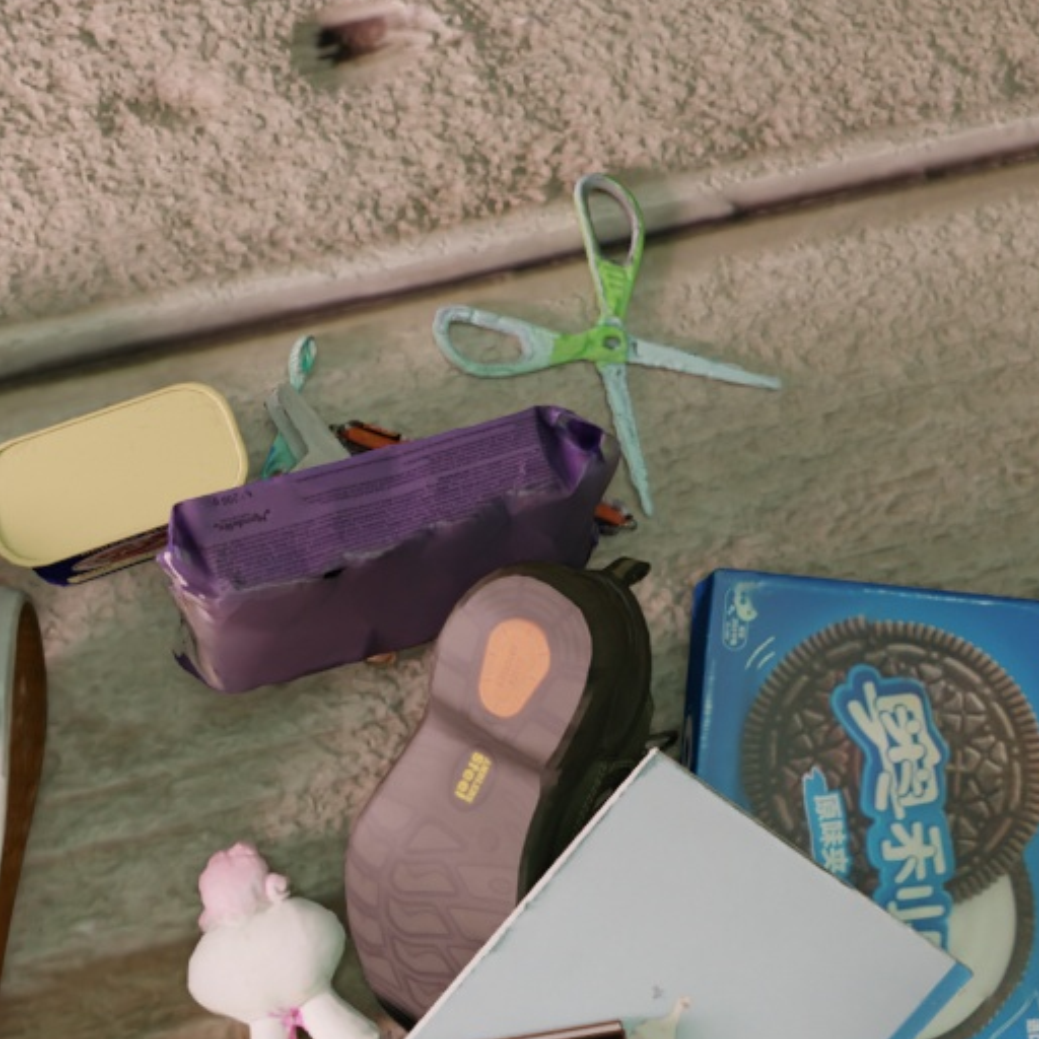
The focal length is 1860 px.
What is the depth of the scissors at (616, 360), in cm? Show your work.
Edge pixels: (445, 307), (654, 514)
Physical size across the line of sight ~ 14.2 cm
Size in the image = sqrt((654 - 445)**2 + (514 - 307)**2) = 294 px
Depth = focal length * physical size / size in the image = 1860 * 14.2 / 294 = 89.8 cm
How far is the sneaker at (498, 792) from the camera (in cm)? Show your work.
Edge pixels: (648, 567), (348, 924)
Physical size across the line of sight ~ 21.1 cm
Size in the image = sqrt((648 - 348)**2 + (924 - 567)**2) = 466 px
Depth = focal length * physical size / size in the image = 1860 * 21.1 / 466 = 84.2 cm
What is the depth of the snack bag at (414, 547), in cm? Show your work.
Edge pixels: (171, 591), (614, 471)
Physical size across the line of sight ~ 20.3 cm
Size in the image = sqrt((614 - 171)**2 + (591 - 471)**2) = 459 px
Depth = focal length * physical size / size in the image = 1860 * 20.3 / 459 = 82.3 cm
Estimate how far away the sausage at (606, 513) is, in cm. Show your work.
Edge pixels: (334, 427), (630, 526)
Physical size across the line of sight ~ 14.9 cm
Size in the image = sqrt((630 - 334)**2 + (526 - 427)**2) = 312 px
Depth = focal length * physical size / size in the image = 1860 * 14.9 / 312 = 88.8 cm
